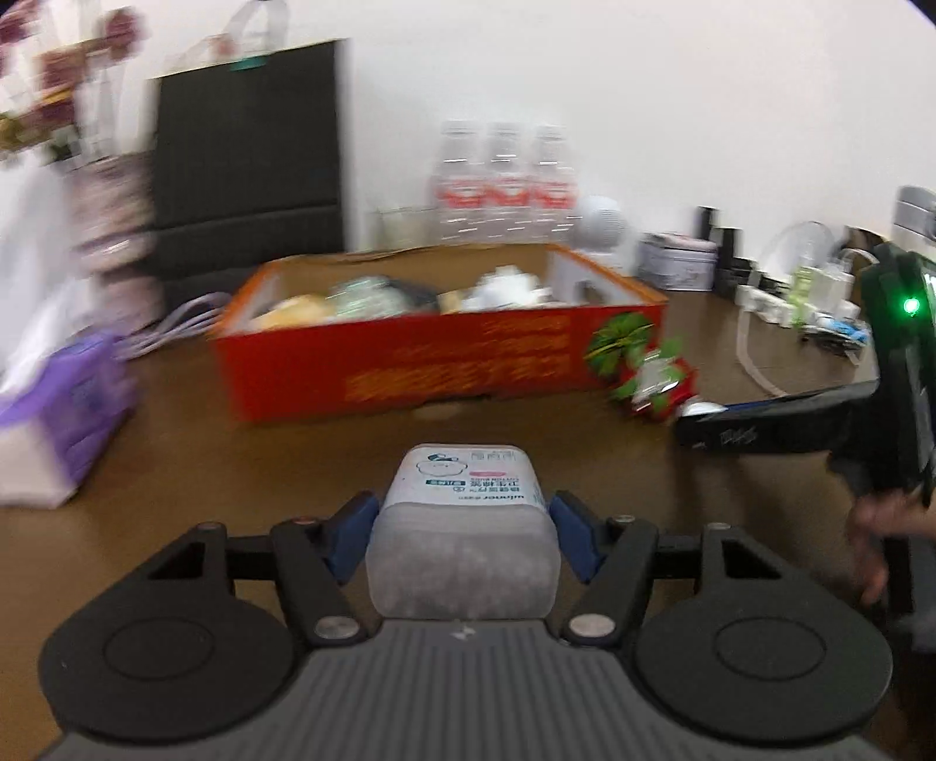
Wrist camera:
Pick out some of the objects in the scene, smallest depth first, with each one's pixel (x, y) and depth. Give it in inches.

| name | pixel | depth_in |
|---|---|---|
| red cardboard box | [330, 369] | 10.8 |
| red green strawberry toy | [655, 381] | 11.3 |
| white cable | [742, 356] | 15.8 |
| white cable | [169, 330] | 16.2 |
| clear plastic bottle | [798, 295] | 19.7 |
| white power strip | [772, 309] | 20.0 |
| clear plastic bottle | [459, 188] | 20.1 |
| clear plastic bottle | [554, 187] | 21.0 |
| clear plastic bottle | [508, 218] | 21.3 |
| white round device | [601, 225] | 21.7 |

